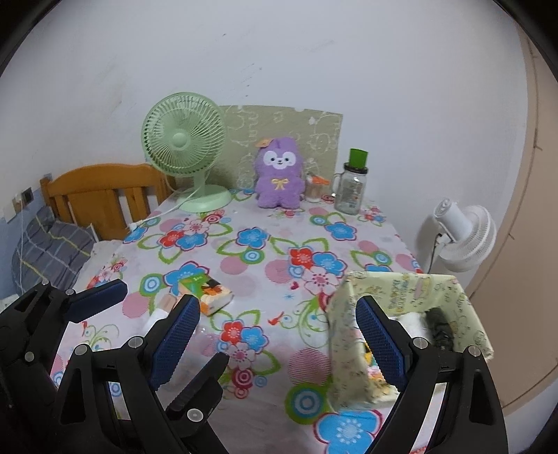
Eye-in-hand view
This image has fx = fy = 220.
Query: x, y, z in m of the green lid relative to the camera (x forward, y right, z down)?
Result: (0.524, 0.217, -0.223)
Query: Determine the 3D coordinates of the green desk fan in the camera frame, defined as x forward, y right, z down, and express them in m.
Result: (0.402, -0.209, -0.240)
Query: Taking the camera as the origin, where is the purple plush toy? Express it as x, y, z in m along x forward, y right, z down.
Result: (0.576, 0.007, -0.144)
